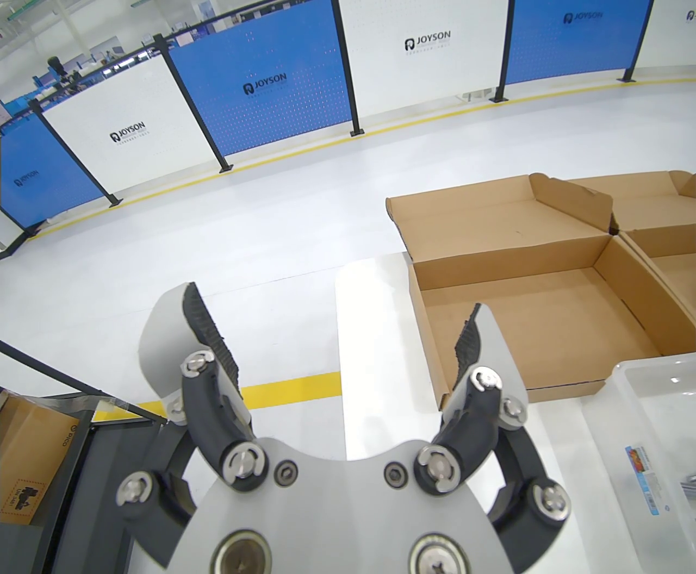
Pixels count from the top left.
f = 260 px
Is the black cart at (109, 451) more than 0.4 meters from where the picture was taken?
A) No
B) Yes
B
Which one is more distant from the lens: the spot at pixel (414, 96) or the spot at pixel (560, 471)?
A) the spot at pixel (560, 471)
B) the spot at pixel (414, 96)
B
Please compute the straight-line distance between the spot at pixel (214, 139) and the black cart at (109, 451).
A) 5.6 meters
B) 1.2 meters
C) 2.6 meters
C
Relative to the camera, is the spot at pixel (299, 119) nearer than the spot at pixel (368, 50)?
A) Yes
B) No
B
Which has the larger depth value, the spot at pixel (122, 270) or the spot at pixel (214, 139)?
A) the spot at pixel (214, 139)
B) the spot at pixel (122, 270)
A
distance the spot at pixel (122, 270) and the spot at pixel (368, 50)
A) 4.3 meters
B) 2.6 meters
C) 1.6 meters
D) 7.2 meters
B
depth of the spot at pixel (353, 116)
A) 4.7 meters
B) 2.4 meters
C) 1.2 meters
B
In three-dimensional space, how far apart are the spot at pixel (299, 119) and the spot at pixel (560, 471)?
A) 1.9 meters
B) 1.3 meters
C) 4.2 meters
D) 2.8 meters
D
